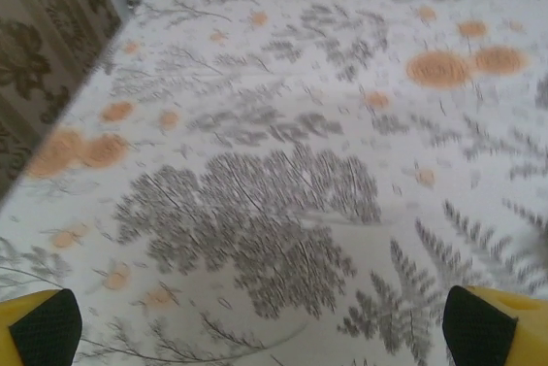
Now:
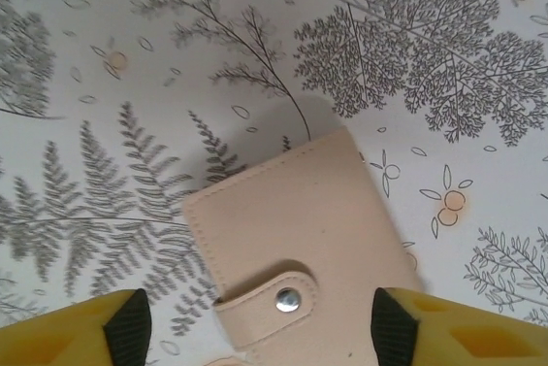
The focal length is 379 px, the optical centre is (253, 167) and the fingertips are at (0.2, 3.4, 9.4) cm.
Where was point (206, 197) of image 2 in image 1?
out of view
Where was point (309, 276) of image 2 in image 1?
out of view
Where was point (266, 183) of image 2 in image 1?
out of view
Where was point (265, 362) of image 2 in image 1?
out of view
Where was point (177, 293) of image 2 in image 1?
out of view
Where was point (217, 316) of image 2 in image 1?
out of view
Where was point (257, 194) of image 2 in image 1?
out of view
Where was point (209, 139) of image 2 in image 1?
[531, 220]
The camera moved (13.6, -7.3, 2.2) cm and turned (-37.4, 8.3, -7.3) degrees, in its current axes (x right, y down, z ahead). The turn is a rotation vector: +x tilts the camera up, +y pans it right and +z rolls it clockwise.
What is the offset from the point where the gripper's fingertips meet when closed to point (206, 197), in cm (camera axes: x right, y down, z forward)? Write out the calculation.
In image 1: out of view, so can't triangulate
Depth by eye ~ 15.1 cm
Right of the camera = (x - centre x) * depth / focal length = (206 - 253) * 15.1 / 379 = -1.9 cm
Down from the camera = (y - centre y) * depth / focal length = (197 - 167) * 15.1 / 379 = 1.2 cm
From the fingertips = (right, down, depth) - fingertips = (-1.9, 1.2, 15.1) - (0.2, 3.4, 9.4) = (-2.1, -2.2, 5.7) cm
Between the fingers? no
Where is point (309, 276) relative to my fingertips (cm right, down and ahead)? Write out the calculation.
In image 1: out of view, so can't triangulate
Depth by eye ~ 14.9 cm
Right of the camera = (x - centre x) * depth / focal length = (309 - 253) * 14.9 / 379 = 2.2 cm
Down from the camera = (y - centre y) * depth / focal length = (276 - 167) * 14.9 / 379 = 4.3 cm
From the fingertips = (right, down, depth) - fingertips = (2.2, 4.3, 14.9) - (0.2, 3.4, 9.4) = (2.0, 0.9, 5.5) cm
Between the fingers? no
